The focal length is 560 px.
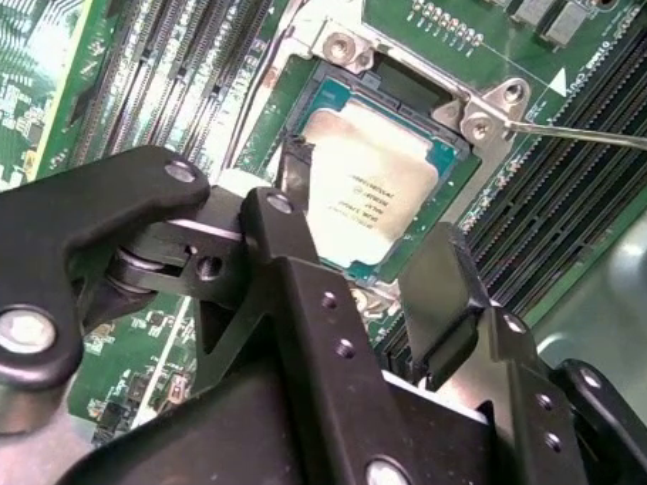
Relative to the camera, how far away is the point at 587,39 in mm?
155

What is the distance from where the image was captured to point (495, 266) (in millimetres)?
190

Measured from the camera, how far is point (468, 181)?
6.90 inches

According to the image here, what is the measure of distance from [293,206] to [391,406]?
5.2 cm

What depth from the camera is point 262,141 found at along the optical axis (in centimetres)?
16.6

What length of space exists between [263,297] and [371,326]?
118 mm

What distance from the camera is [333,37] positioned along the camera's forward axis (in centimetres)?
14.9

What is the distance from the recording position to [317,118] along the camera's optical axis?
15.7 cm

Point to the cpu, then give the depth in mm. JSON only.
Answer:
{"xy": [376, 171], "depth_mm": 165}

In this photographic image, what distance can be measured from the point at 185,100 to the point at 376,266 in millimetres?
79

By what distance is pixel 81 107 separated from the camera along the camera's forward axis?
149 millimetres

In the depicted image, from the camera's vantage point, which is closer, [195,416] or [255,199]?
[195,416]

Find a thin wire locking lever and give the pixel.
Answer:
(640, 142)

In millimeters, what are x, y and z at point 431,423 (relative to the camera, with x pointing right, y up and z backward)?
(16, -27, -84)

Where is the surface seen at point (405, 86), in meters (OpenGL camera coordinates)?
(0.023, 0.044, -0.159)

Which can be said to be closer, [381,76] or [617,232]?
[381,76]

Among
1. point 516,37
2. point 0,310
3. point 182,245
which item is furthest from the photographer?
point 516,37

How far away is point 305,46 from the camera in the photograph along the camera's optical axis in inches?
6.02

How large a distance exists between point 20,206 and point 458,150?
0.12 meters
